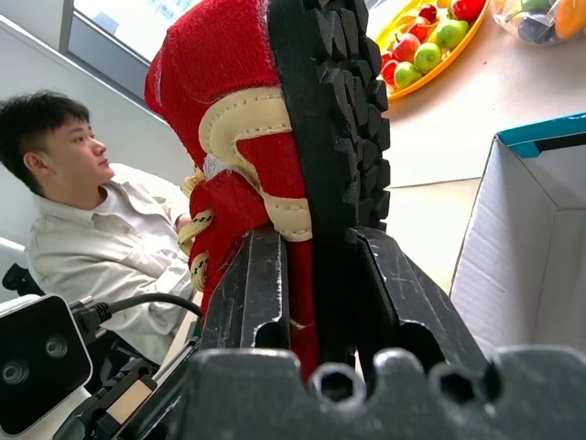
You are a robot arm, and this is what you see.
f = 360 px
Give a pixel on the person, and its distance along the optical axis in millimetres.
(83, 211), 854 millimeters
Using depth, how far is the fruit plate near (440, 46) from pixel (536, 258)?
about 289 millimeters
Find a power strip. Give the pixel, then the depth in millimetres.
can't see any power strip
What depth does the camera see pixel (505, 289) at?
about 201 millimeters
